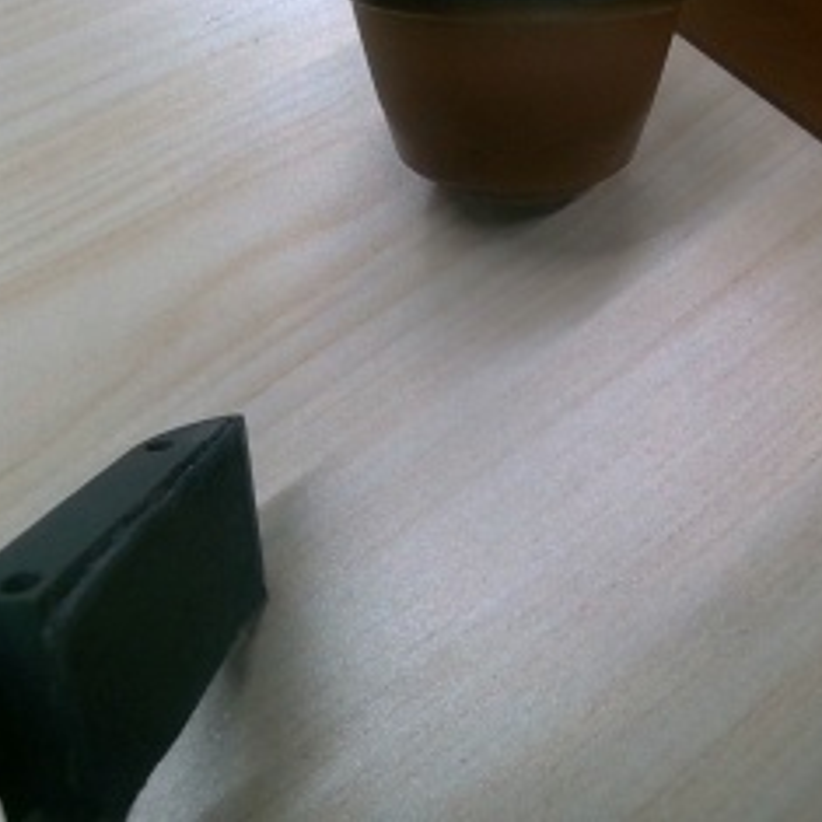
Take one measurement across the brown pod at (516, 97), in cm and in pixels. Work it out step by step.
Actual size ≈ 4.0 cm
Opposite edges: (379, 97), (652, 97)
Size in the image = 652 − 379 = 273 px
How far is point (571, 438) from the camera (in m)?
0.111
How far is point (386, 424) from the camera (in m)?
0.112
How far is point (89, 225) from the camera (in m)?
0.129
